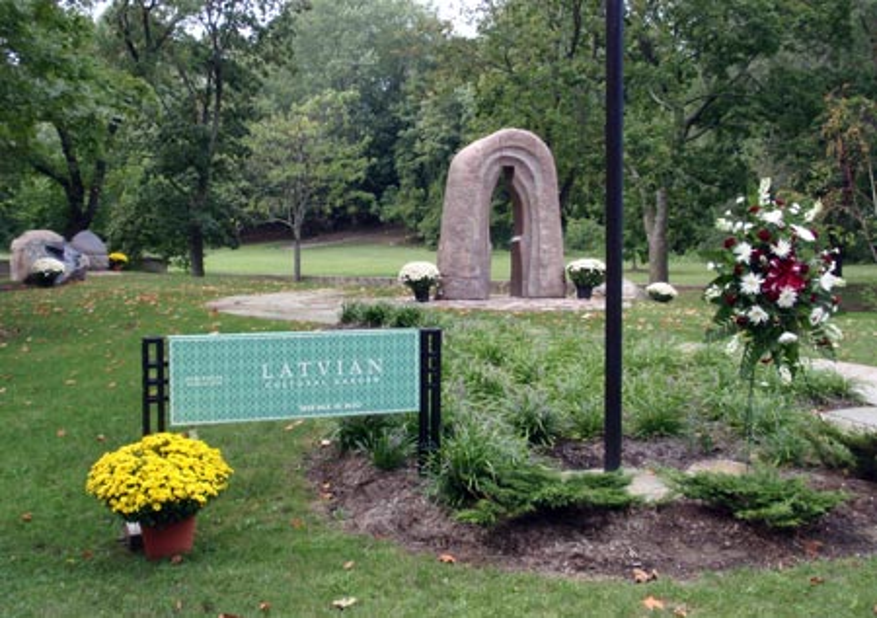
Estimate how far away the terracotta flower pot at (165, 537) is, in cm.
425.8
